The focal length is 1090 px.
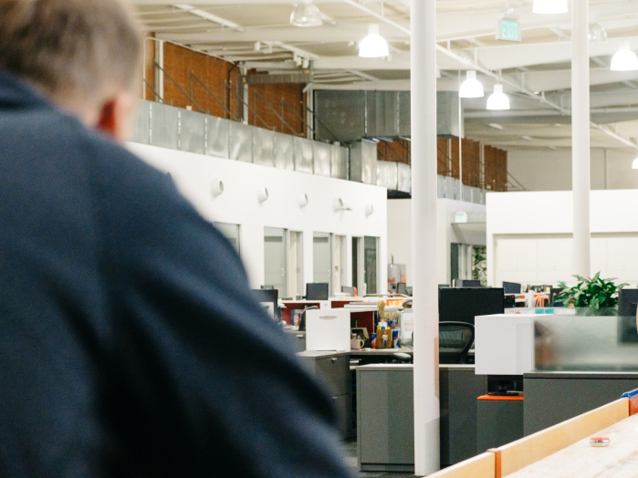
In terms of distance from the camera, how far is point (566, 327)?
266 inches

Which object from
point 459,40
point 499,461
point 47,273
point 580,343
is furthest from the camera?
point 459,40

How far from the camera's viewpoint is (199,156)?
1560 cm

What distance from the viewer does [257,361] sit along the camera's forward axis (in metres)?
0.77

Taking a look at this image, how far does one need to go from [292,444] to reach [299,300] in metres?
14.9

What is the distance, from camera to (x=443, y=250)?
24189mm

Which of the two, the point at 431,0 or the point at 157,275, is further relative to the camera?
the point at 431,0

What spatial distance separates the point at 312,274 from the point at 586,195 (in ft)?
34.7

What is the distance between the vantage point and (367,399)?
774cm

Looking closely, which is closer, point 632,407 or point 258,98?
point 632,407

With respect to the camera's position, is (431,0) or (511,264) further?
(511,264)

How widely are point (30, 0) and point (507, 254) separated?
22.0m

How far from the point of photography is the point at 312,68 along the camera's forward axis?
20645 mm

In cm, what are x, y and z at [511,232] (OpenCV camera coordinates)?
(389, -14, 2180)

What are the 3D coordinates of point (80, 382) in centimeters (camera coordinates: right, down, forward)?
(-16, 10, 74)

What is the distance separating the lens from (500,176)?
3357cm

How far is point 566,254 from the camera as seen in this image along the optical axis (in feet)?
72.6

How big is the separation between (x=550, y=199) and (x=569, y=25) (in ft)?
15.3

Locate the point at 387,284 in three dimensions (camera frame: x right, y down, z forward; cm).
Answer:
(133, 88, 2108)

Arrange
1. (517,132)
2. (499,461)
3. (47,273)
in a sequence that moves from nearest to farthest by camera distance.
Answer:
(47,273) → (499,461) → (517,132)

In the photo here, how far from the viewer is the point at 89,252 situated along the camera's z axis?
74 cm

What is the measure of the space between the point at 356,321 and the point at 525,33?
9.91 metres

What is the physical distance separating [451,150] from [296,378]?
29740 mm
